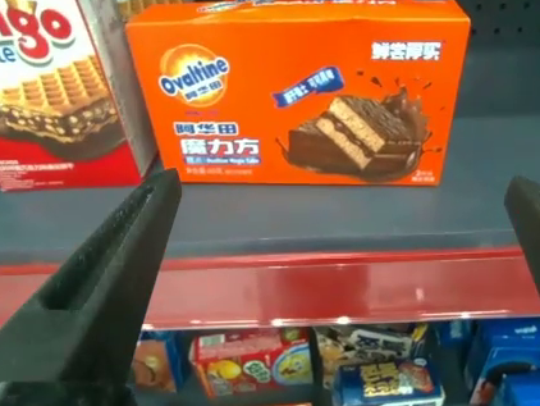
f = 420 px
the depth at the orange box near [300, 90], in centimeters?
21.5 cm.

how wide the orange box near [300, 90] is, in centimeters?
9.7 cm.

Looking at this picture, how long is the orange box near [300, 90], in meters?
0.162 m.

